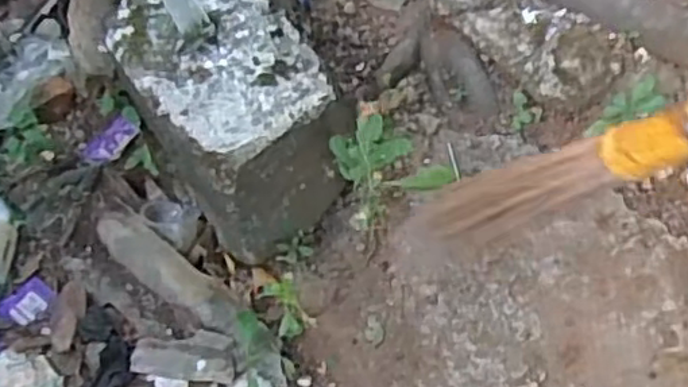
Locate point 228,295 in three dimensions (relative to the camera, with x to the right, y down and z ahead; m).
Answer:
(-0.166, 0.148, 1.143)

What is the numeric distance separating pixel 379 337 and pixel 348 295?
7.7 centimetres

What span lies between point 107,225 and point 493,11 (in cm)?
66.9

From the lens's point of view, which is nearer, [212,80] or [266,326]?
[212,80]

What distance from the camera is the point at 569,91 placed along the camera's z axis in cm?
114.1

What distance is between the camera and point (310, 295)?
1.14 m

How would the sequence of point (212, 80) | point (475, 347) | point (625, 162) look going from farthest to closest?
point (475, 347), point (212, 80), point (625, 162)

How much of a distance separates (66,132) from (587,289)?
84.0 cm

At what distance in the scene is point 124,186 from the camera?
1.25 meters

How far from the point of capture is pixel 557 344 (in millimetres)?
1044

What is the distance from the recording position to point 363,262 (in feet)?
3.76

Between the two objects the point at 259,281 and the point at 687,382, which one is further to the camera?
the point at 259,281

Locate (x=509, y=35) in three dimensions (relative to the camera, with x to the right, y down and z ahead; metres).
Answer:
(0.247, -0.236, 1.156)

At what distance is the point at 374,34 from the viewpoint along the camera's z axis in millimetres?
1252

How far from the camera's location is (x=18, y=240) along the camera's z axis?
1.18 m

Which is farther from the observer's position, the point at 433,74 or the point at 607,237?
the point at 433,74

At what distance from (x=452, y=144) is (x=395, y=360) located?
33.2 centimetres

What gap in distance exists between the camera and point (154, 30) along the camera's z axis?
101.3 cm

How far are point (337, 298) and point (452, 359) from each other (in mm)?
186

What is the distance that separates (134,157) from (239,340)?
1.168 ft

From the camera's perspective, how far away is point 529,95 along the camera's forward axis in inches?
46.78

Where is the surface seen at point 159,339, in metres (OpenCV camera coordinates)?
(-0.261, 0.207, 1.127)

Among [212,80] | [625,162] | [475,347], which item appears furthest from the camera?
[475,347]
